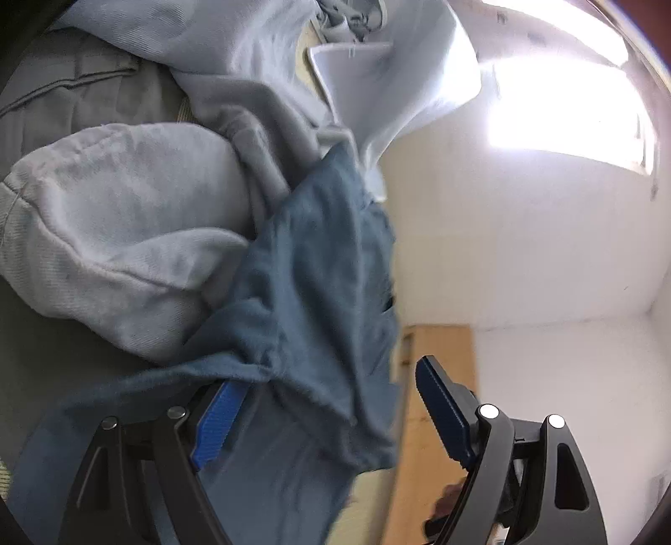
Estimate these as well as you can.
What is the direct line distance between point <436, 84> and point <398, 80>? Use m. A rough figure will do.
0.09 m.
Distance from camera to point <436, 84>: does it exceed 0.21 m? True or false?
True.
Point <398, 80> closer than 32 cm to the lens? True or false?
False.
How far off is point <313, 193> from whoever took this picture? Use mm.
148 mm.
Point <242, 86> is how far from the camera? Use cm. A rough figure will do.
12 cm.
